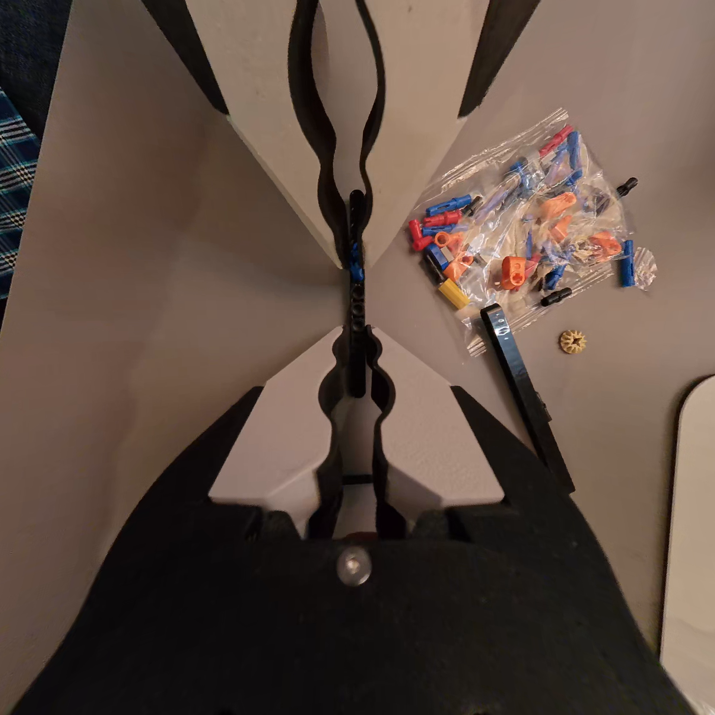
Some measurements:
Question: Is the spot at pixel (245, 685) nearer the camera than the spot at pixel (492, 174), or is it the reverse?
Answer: spot at pixel (245, 685)

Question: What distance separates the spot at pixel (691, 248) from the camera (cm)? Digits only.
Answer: 16.4

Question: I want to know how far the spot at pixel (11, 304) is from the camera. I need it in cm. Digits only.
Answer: 14.7

